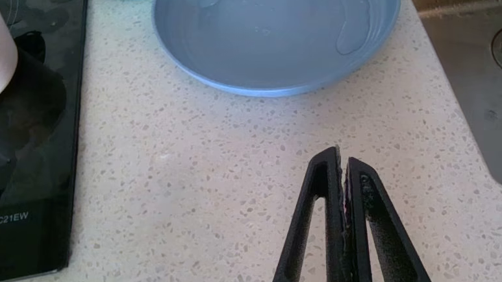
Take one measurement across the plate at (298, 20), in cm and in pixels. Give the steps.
Real span ≈ 20.2 cm
Edge pixels: (152, 20), (396, 20)
Apparent span = 396 - 152 = 244 px
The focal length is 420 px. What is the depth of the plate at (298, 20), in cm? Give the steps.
Distance from the camera = focal length * real span / apparent span = 420 * 20.2 / 244 = 34.8 cm
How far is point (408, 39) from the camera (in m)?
0.354
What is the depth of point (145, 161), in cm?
31.2
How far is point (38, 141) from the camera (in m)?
0.324
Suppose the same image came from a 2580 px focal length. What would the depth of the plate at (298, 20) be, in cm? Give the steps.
Distance from the camera = focal length * real span / apparent span = 2580 * 20.2 / 244 = 213.6 cm
